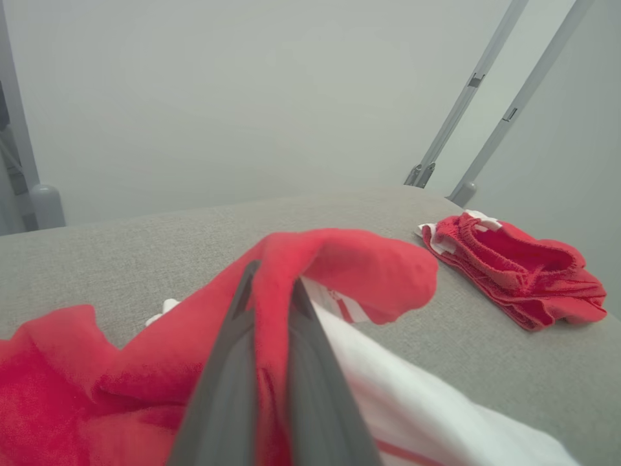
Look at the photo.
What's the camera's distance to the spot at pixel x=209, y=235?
About 28.5cm from the camera.
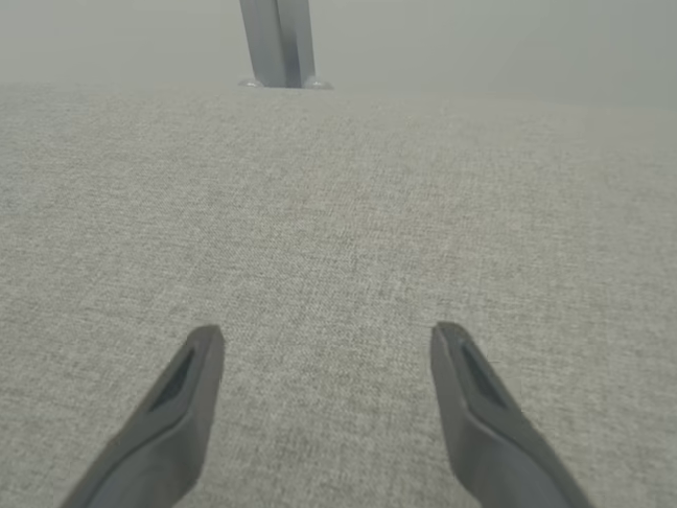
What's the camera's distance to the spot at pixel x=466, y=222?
About 17.8cm from the camera.
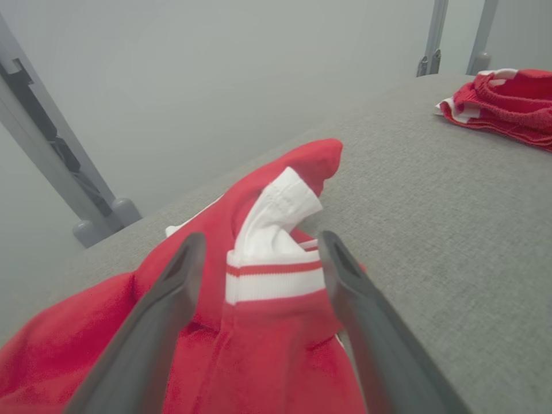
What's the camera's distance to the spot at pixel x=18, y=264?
About 46.0cm from the camera.
